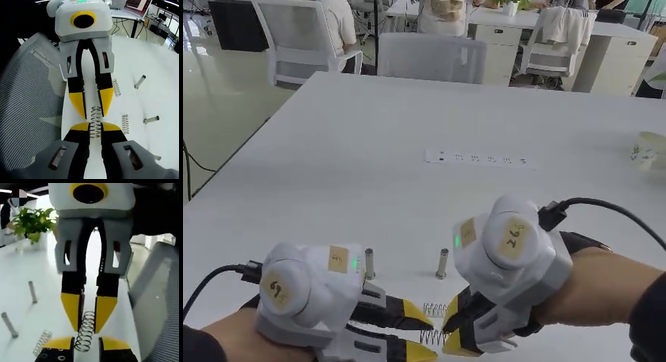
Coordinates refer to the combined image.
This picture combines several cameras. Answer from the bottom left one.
1. What's the depth of the spring seen at (86, 330) in this frame? Answer in a sentence.
In camera coordinates, the spring seen at (86, 330) has a depth of 0.120 metres.
2. I'd like the distance from the camera to pixel (106, 254). Answer in a sentence.
Pixel (106, 254) is at a depth of 0.119 metres.
3. How far into the scene is pixel (147, 309), counting from the camera? Answer in a sentence.
Pixel (147, 309) sits 0.243 metres from the camera.
4. Distance from camera to pixel (19, 330): does it exceed 0.13 metres? (Y/N)
Y
5. distance from camera to pixel (69, 344)? Answer in a sentence.
Pixel (69, 344) appears at a camera distance of 0.086 metres.
6. Compute the depth of pixel (167, 352) in camera coordinates. Answer in a sentence.
Relative to the camera, pixel (167, 352) sits at a depth of 0.130 metres.
7. Range to pixel (0, 269)? Answer in a sentence.
Pixel (0, 269) is at a depth of 0.491 metres.
